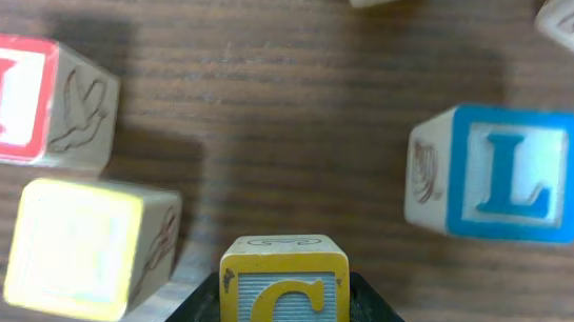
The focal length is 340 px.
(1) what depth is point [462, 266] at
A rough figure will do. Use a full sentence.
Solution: Along the camera's viewing axis, point [462, 266] is 11 cm out.
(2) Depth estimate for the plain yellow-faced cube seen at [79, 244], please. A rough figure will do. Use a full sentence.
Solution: From where the picture was taken, the plain yellow-faced cube seen at [79, 244] is about 8 cm away.
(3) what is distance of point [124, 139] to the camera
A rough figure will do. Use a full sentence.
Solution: Point [124, 139] is at a depth of 11 cm.
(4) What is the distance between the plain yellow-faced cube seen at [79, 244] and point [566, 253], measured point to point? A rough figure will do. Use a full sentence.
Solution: Measured point to point, the plain yellow-faced cube seen at [79, 244] and point [566, 253] are 14 cm apart.
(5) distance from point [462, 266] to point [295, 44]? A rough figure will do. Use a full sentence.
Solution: The segment joining point [462, 266] and point [295, 44] has a length of 9 cm.
